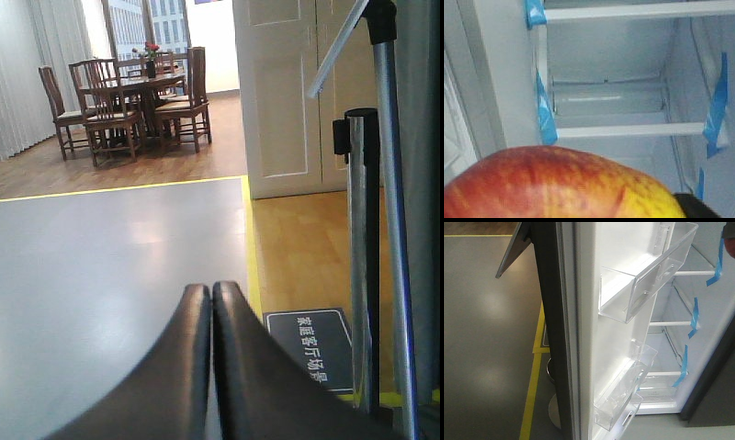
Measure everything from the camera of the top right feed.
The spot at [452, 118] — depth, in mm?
216 mm
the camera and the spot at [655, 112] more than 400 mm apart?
Yes
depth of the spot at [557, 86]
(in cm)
112.9 cm
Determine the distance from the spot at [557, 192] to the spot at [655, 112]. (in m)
1.017 m
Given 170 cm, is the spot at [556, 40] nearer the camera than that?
Yes
